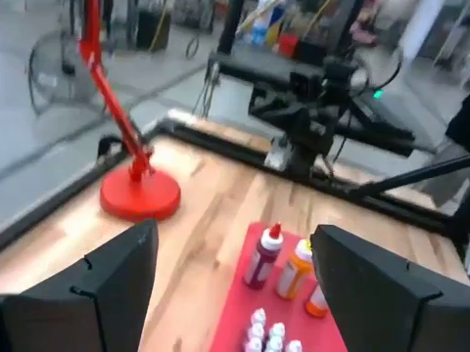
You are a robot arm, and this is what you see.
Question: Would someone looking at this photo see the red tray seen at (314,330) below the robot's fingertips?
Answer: Yes.

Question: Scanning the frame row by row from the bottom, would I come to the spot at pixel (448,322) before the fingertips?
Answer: Yes.

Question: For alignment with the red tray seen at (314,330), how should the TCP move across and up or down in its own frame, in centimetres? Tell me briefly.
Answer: The gripper should go 14.3 centimetres right and 31.2 centimetres down.

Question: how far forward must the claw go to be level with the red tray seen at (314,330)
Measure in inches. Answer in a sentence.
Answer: The remaining forward travel before the fingers are even with the red tray seen at (314,330) is 10.3 inches.

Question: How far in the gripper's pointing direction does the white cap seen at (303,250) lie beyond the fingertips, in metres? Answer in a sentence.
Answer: To be level with the white cap seen at (303,250), the gripper must still advance 0.305 metres.

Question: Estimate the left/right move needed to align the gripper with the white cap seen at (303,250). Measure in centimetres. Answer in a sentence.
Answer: The left-right offset of the white cap seen at (303,250) with respect to the end effector is 12.6 centimetres right.

